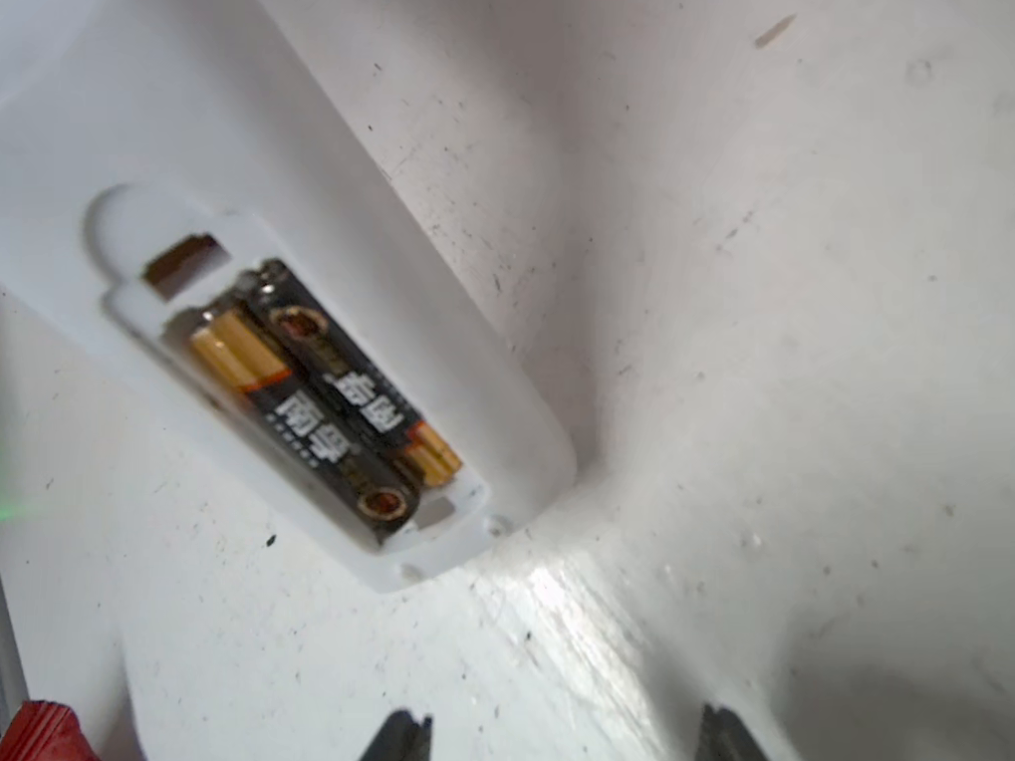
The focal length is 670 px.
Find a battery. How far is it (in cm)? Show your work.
Position in the image: (321, 347)
Edge pixels: (252, 272), (444, 484)
Apparent span = sqrt((444 - 252)^2 + (484 - 272)^2) = 286 px
Physical span: about 4.5 cm
Depth = focal length * physical span / apparent span = 670 * 4.5 / 286 = 10.5 cm
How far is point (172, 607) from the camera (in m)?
0.195
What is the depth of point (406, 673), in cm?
14.9
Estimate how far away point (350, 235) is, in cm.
8.8
